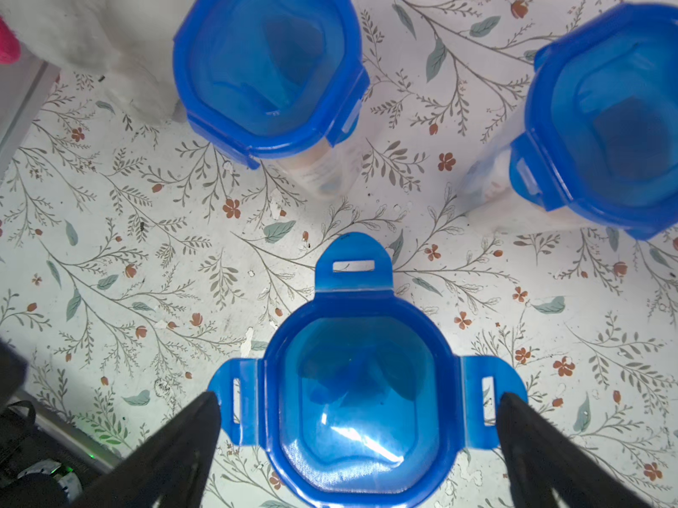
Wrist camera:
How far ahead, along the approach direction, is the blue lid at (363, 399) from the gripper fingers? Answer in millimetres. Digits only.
15
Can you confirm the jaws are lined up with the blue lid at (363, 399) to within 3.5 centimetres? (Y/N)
Y
